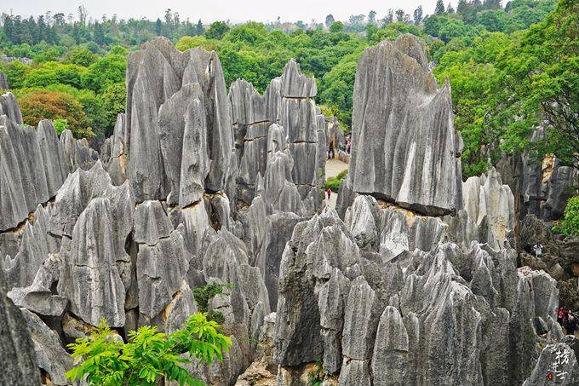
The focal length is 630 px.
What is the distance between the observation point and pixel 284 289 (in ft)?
38.4

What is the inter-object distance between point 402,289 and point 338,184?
2970cm

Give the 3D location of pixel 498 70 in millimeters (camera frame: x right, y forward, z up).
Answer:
(8471, 25609, 4969)

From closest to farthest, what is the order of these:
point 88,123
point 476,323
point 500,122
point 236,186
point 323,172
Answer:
point 476,323 < point 500,122 < point 236,186 < point 323,172 < point 88,123

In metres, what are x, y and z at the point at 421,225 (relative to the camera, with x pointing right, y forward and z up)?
(3.28, 15.65, -0.80)

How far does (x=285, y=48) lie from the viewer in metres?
74.8

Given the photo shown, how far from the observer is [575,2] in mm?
22141

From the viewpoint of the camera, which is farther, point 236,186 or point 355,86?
point 236,186

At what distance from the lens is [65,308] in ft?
43.9

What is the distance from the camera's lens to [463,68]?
1406 inches

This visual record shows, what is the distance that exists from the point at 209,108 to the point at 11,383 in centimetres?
1868

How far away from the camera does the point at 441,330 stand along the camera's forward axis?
31.7ft

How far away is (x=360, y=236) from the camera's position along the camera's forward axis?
48.4 feet

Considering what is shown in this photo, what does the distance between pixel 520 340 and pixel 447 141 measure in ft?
18.2

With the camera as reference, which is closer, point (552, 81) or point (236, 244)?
point (236, 244)

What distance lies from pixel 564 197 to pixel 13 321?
27.9m

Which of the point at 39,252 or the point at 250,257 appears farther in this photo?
the point at 250,257

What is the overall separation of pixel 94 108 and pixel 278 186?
2332 cm

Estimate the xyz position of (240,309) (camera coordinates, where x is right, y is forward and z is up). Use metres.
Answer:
(-1.15, 14.79, -2.73)

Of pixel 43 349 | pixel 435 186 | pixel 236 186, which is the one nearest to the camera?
pixel 43 349

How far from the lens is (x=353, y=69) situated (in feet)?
197

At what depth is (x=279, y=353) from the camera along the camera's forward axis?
38.7 feet

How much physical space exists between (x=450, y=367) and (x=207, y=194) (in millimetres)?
12645
